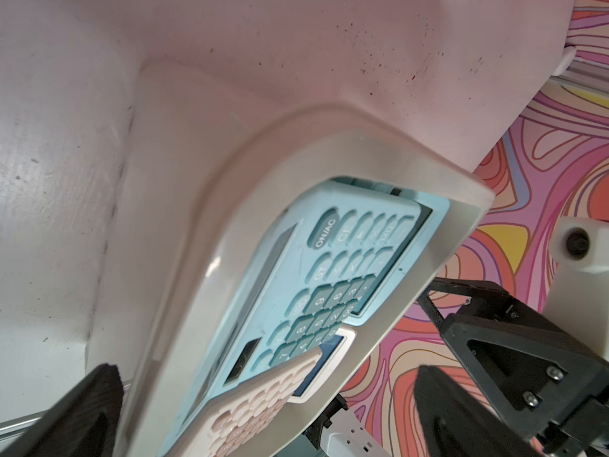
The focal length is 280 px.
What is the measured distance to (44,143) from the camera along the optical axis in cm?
13.8

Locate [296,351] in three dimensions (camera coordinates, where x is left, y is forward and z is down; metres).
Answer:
(0.006, 0.191, 0.078)

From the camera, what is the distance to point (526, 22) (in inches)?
15.52

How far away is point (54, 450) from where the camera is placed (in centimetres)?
6.1

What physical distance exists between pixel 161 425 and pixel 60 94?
0.15 meters

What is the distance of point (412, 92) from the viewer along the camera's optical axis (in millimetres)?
323

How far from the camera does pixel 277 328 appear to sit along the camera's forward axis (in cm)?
14.6

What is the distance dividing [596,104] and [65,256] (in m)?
0.90

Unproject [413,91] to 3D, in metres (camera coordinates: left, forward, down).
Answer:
(-0.121, 0.322, -0.144)

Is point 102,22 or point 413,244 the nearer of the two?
point 102,22

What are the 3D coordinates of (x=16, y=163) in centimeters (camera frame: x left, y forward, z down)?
(15.2, 13.5, -3.2)

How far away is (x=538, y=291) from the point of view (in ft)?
2.02

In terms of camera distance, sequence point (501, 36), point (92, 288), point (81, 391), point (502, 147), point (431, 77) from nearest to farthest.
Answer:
point (81, 391) < point (92, 288) < point (431, 77) < point (501, 36) < point (502, 147)

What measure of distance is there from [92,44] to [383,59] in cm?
23.0

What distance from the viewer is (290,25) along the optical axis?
0.19 m

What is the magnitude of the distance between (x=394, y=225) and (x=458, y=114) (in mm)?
361

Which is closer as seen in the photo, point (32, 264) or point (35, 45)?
point (35, 45)

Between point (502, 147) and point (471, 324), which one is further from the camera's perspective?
point (502, 147)

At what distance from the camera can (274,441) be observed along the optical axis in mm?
286

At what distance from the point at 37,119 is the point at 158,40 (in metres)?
0.07

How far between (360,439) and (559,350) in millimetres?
376

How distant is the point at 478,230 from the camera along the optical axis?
689 millimetres

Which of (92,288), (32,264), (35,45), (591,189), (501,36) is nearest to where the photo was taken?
(35,45)
